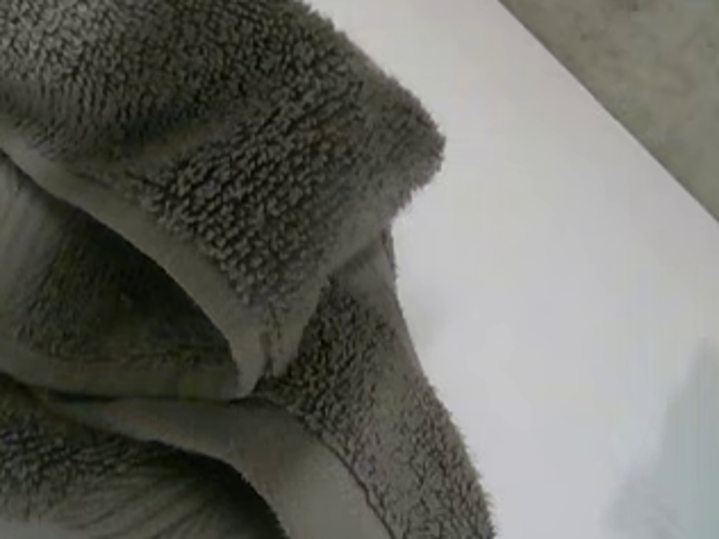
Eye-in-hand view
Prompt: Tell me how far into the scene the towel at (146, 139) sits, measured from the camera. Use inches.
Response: 7.1 inches

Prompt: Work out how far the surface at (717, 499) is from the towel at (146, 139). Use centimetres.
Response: 30.7 centimetres

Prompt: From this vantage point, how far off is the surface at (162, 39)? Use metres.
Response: 0.181 metres

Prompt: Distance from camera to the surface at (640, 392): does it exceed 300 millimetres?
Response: yep

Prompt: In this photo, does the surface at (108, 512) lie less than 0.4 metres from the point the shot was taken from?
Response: yep

